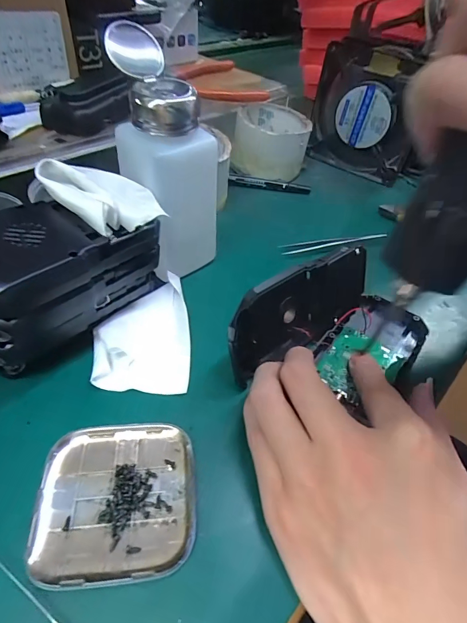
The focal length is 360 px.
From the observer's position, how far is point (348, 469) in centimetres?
14.5

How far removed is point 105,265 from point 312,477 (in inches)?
5.87

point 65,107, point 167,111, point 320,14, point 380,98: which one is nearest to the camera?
point 167,111

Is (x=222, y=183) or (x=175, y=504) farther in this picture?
(x=222, y=183)

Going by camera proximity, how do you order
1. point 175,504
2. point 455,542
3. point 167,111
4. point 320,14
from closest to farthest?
point 455,542
point 175,504
point 167,111
point 320,14

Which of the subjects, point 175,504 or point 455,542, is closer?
point 455,542

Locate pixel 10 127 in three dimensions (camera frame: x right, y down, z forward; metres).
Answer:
(-0.188, -0.154, 0.298)

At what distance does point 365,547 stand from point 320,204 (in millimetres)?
323

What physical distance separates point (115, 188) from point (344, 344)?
0.586 ft

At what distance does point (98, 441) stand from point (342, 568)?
129 millimetres

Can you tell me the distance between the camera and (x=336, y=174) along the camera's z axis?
429mm

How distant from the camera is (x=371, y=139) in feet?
1.298

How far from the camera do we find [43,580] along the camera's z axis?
0.148 metres

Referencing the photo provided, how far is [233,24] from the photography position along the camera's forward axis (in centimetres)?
91.2

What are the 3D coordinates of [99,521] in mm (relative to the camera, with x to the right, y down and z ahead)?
(-63, 99, 167)

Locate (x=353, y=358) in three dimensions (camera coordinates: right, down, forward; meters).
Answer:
(0.078, 0.030, 0.229)

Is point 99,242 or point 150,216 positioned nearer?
point 99,242

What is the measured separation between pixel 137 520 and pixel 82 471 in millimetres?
38

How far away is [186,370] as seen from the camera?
222mm

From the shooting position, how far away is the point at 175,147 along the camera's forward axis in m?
0.208

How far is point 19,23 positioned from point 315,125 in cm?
30.5

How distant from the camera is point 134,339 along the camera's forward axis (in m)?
0.230

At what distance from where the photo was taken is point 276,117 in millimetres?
405
